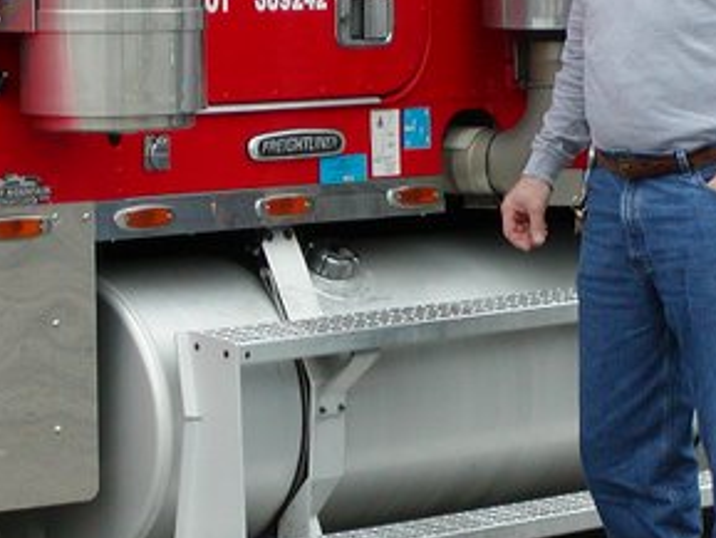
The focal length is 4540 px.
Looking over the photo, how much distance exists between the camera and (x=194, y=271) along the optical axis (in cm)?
928

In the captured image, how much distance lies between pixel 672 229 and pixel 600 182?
31 cm

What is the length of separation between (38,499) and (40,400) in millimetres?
195

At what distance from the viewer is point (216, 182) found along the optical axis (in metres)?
9.15

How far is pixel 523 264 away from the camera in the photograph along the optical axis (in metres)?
10.1

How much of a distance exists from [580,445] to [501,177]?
0.78 meters

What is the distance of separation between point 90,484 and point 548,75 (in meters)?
1.61

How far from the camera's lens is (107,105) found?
326 inches

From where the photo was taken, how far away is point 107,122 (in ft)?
27.2

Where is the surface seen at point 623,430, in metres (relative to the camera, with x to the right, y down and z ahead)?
(0.53, 0.32, 9.02)

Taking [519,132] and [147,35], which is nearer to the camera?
[147,35]

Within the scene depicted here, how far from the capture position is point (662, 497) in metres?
9.08

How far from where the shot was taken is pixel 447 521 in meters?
9.35

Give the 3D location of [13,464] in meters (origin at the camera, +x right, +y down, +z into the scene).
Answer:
(-0.65, 0.37, 8.60)

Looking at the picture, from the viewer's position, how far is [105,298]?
8.93 metres

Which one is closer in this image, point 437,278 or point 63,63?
point 63,63

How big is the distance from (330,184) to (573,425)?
863mm

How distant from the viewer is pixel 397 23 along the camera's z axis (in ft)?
31.3

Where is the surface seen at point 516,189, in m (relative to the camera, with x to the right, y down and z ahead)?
(0.32, -0.16, 9.12)

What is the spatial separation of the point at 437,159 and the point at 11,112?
1451 mm
